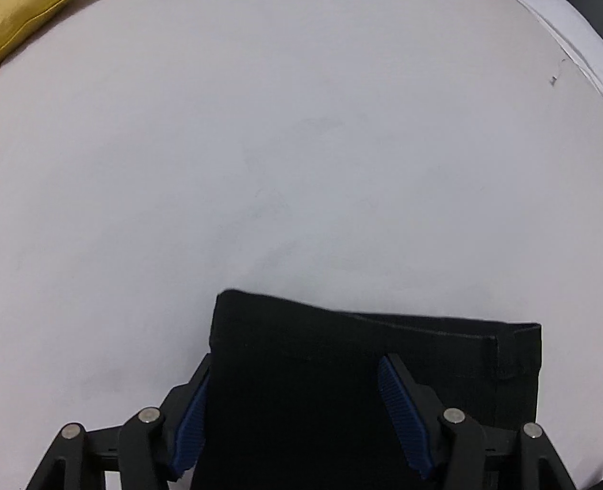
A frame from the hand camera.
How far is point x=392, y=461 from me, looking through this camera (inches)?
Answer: Estimated at 4.3in.
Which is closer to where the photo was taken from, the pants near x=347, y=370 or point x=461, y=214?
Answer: The pants near x=347, y=370, by the look of it.
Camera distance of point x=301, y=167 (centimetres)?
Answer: Maybe 14.7cm.
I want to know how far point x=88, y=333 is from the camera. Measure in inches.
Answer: Its depth is about 4.3in.
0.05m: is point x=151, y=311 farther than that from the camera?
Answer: Yes.
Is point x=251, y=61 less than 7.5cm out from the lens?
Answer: No.
